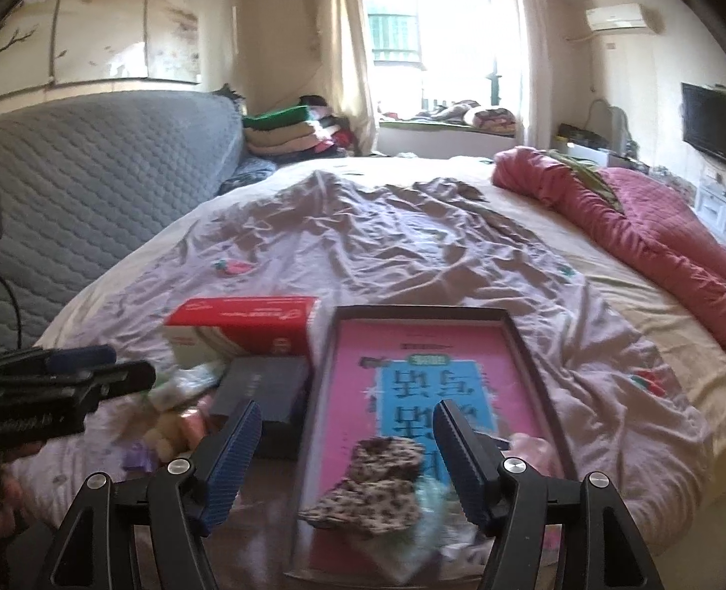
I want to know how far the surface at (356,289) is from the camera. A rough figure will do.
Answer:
19 inches
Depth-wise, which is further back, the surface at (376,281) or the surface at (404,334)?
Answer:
the surface at (376,281)
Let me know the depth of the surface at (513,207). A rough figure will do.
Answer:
35 inches
